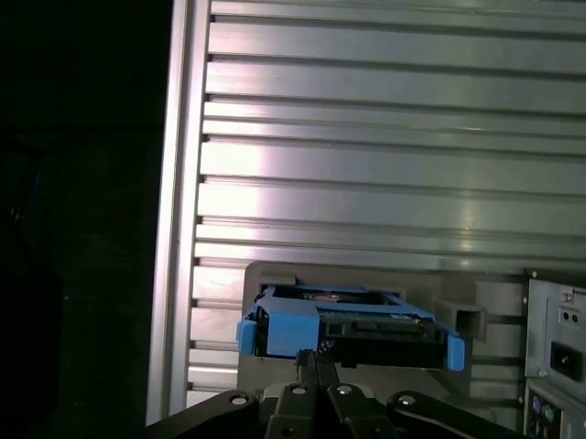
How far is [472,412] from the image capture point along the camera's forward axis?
1.110 feet

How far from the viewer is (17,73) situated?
3.861 feet

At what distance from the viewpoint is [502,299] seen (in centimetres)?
34.4

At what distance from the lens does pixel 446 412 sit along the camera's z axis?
0.328 ft

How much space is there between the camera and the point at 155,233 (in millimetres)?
1145

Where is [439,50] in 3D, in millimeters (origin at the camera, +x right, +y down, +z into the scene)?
(144, -169, 349)

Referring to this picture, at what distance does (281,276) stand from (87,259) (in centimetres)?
104.7

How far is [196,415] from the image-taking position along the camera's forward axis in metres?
0.095

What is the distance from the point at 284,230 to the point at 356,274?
80 millimetres

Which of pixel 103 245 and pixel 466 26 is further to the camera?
pixel 103 245

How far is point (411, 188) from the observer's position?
1.141ft

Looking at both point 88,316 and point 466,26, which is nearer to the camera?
point 466,26

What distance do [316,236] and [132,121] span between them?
1030 mm

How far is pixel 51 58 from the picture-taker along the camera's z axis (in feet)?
3.864

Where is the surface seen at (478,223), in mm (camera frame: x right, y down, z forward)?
(179, -1, 346)

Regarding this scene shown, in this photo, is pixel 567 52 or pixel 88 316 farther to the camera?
pixel 88 316

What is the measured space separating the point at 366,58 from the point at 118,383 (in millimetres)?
1209

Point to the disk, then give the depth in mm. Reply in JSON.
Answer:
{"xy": [348, 331], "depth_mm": 192}
